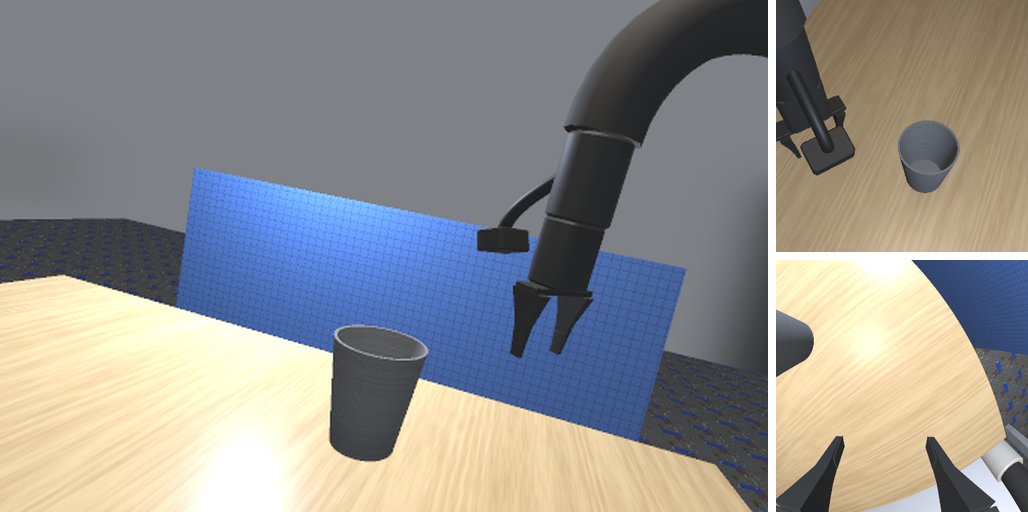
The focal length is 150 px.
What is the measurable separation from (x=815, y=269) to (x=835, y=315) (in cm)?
8.6

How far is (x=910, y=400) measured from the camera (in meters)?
0.21

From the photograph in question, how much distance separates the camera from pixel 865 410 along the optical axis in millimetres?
210

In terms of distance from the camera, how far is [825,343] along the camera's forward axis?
7.00 inches

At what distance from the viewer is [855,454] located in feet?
0.76

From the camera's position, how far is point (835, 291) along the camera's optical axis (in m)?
0.16

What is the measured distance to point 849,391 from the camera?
0.20m

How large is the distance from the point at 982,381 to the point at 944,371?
0.229 ft

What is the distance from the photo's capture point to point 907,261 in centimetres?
15.6

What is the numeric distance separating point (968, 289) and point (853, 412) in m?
0.62

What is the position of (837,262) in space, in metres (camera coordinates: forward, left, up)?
(0.146, 0.085, 0.175)

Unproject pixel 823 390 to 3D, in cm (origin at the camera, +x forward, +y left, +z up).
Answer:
(19.6, 11.2, -0.7)

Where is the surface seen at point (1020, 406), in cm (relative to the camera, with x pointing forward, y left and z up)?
(114.8, -117.2, -19.8)

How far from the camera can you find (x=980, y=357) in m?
0.97

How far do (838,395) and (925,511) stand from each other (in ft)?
1.36

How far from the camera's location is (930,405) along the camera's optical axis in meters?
0.22

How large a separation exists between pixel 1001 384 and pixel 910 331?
1184 millimetres
